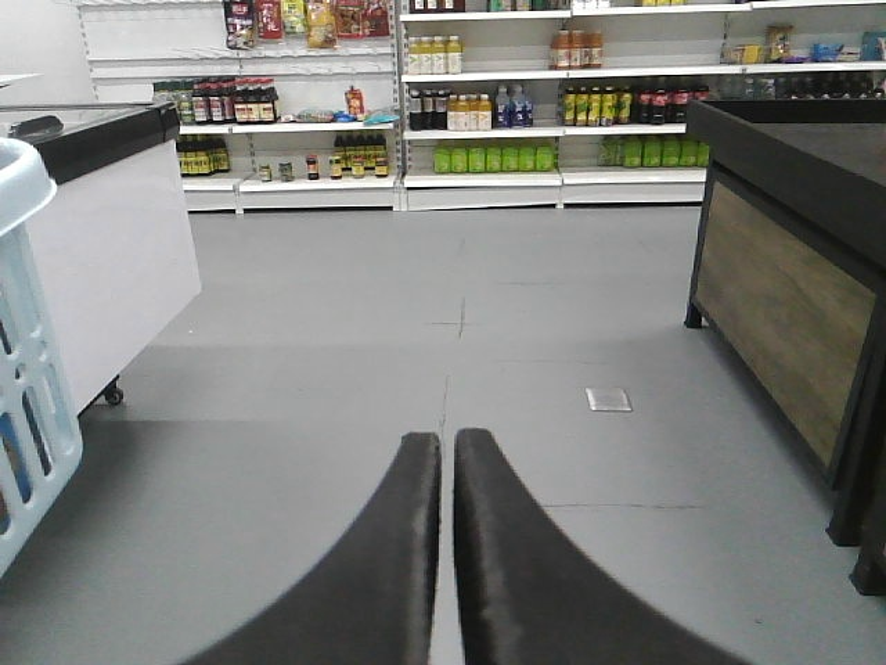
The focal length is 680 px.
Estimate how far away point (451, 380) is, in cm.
208.9
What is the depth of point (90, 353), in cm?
138.8
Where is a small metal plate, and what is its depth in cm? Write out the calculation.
Pixel: (601, 398)
Edge pixels: (587, 399), (629, 399)
Apparent span = 629 − 587 = 42 px
True span ≈ 11.7 cm
Distance from the camera = focal length × true span ÷ apparent span = 680 × 11.7 ÷ 42 = 189.4 cm
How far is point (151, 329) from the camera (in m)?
1.647
